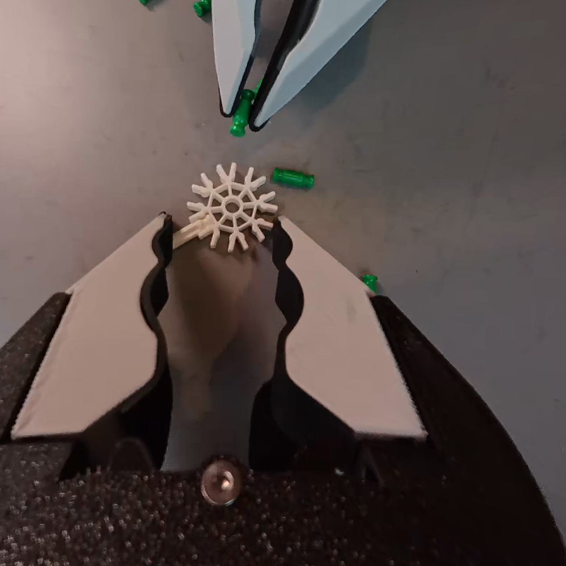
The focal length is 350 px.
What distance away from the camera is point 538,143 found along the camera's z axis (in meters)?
0.180

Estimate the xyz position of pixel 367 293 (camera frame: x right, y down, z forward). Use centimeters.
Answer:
(2.1, 0.2, 10.1)

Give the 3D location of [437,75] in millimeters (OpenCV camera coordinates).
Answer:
(70, -98, 173)

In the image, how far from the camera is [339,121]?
0.535 ft

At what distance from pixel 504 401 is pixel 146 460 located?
0.159 m

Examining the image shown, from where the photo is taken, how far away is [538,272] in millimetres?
175

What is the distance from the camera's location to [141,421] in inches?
2.65

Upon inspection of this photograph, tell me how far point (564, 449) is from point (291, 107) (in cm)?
18.4

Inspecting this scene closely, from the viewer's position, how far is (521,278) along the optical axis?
0.570 ft

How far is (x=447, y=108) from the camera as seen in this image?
0.173m

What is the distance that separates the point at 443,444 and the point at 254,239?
0.105 metres

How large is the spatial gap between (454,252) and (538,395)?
6.7cm

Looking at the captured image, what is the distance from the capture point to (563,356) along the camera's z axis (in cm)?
17.5

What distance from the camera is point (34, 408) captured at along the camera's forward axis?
6.1 cm

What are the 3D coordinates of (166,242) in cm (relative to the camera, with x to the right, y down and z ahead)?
(-4.2, -1.5, 12.0)

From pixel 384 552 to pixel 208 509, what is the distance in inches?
0.92

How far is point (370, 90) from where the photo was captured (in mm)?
167
